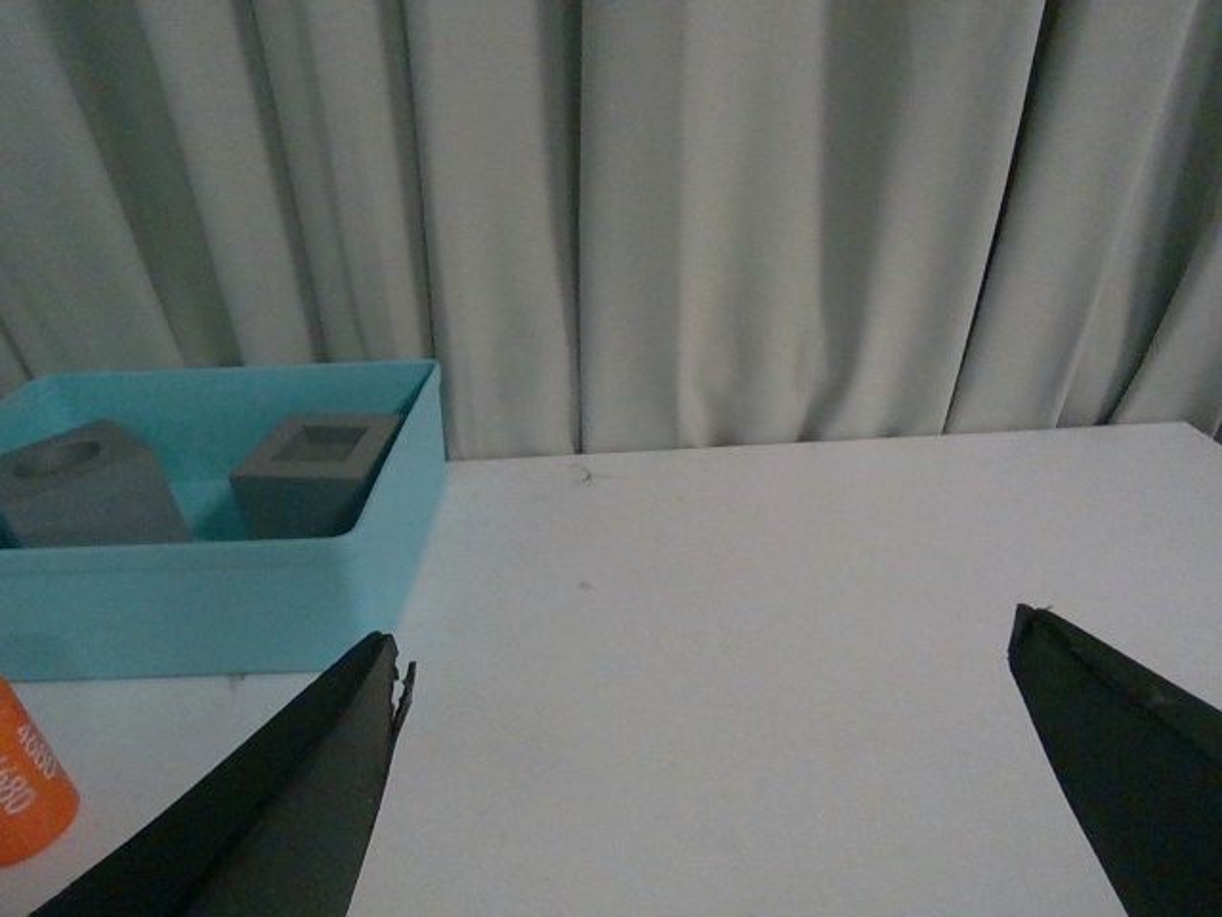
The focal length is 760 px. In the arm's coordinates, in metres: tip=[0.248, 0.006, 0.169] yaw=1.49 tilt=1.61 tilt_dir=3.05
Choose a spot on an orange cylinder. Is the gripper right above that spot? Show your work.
Orange cylinder: at (41, 801)
Going straight down, the gripper lands: below the image
Error right in the image ≈ -0.280 m
Error up in the image ≈ 0.160 m
Image right, in the arm's axes = (cos(yaw), sin(yaw)) = (cos(1.49), sin(1.49)) = (0.081, 0.997)
Image up, in the arm's axes = (-sin(yaw), cos(yaw)) = (-0.997, 0.081)
Move = error right × image right + error up × image up = -0.280 × (0.081, 0.997) + 0.160 × (-0.997, 0.081) = (-0.182, -0.266) m
Target = tip + move = (0.248, 0.006) + (-0.182, -0.266) = (0.066, -0.260) m
Distance to move = √((-0.182)² + (-0.266)²) = 0.322 m
Lined up (within 0.02 m)? 0.322 ≥ 0.02, so no
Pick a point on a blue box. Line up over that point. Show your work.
Blue box: at (86, 629)
Going straight down, the gripper lands: below the image
Error right in the image ≈ -0.309 m
Error up in the image ≈ 0.254 m
Image right, in the arm's axes = (cos(yaw), sin(yaw)) = (cos(1.49), sin(1.49)) = (0.081, 0.997)
Image up, in the arm's axes = (-sin(yaw), cos(yaw)) = (-0.997, 0.081)
Move = error right × image right + error up × image up = -0.309 × (0.081, 0.997) + 0.254 × (-0.997, 0.081) = (-0.278, -0.287) m
Target = tip + move = (0.248, 0.006) + (-0.278, -0.287) = (-0.030, -0.281) m
Distance to move = √((-0.278)² + (-0.287)²) = 0.400 m
Already lined up (within 0.02 m)? 0.400 ≥ 0.02, so no
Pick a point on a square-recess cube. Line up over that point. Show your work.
Square-recess cube: at (302, 486)
Going straight down, the gripper lands: below the image
Error right in the image ≈ -0.212 m
Error up in the image ≈ 0.348 m
Image right, in the arm's axes = (cos(yaw), sin(yaw)) = (cos(1.49), sin(1.49)) = (0.081, 0.997)
Image up, in the arm's axes = (-sin(yaw), cos(yaw)) = (-0.997, 0.081)
Move = error right × image right + error up × image up = -0.212 × (0.081, 0.997) + 0.348 × (-0.997, 0.081) = (-0.364, -0.183) m
Target = tip + move = (0.248, 0.006) + (-0.364, -0.183) = (-0.116, -0.177) m
Distance to move = √((-0.364)² + (-0.183)²) = 0.407 m
Already lined up (within 0.02 m)? 0.407 ≥ 0.02, so no
